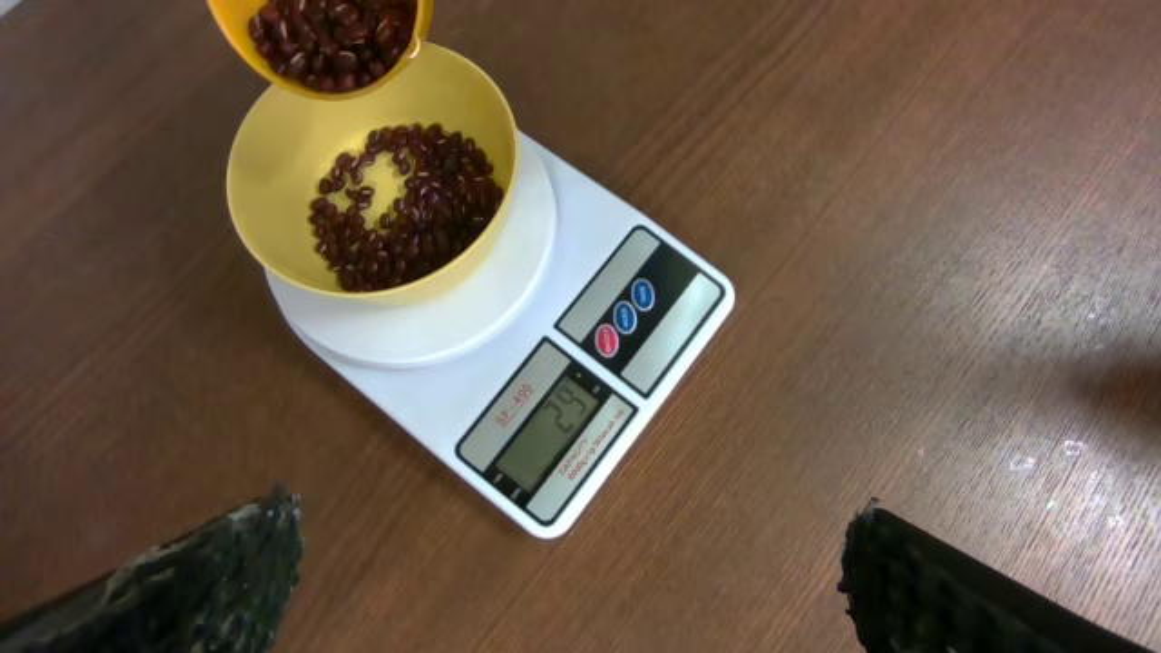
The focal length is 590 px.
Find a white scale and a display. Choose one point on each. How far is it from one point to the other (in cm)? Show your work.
White scale: pixel (526, 369), depth ~ 27.5 cm
Display: pixel (557, 419), depth ~ 27.2 cm
Difference in the image plane ~ 2.7 cm
Depth difference = 27.5 - 27.2 = 0.3 cm
Distance = sqrt(difference in the image plane**2 + depth difference**2) = sqrt(2.7**2 + 0.3**2) = 2.7 cm
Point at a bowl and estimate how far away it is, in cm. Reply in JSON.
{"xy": [296, 133], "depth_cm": 26.3}
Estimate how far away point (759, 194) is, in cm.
32.1
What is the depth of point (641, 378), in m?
0.278
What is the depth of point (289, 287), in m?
0.277
